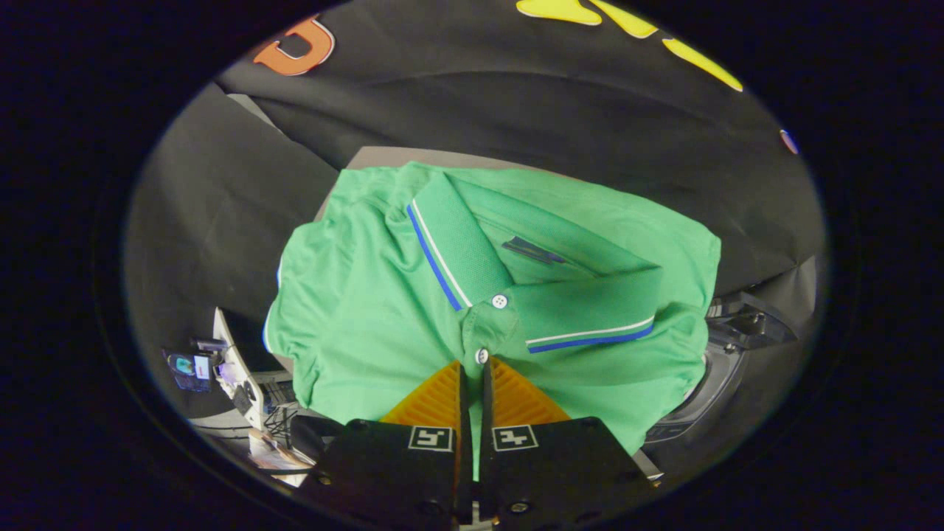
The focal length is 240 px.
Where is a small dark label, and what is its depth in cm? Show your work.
Position in the image: (532, 250)
Edge pixels: (508, 241), (563, 263)
Size in the image = sqrt((563 - 508)**2 + (263 - 241)**2) = 59 px
Actual size ~ 4.0 cm
Distance = focal length * actual size / size in the image = 240 * 4.0 / 59 = 16.3 cm
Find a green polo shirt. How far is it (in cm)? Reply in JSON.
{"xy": [384, 310], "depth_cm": 16.4}
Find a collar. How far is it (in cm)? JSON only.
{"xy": [456, 243], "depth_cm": 15.4}
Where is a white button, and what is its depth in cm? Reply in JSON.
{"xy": [481, 356], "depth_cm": 14.0}
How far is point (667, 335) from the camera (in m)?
0.119
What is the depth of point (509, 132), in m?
0.526
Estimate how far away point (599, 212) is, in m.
0.152
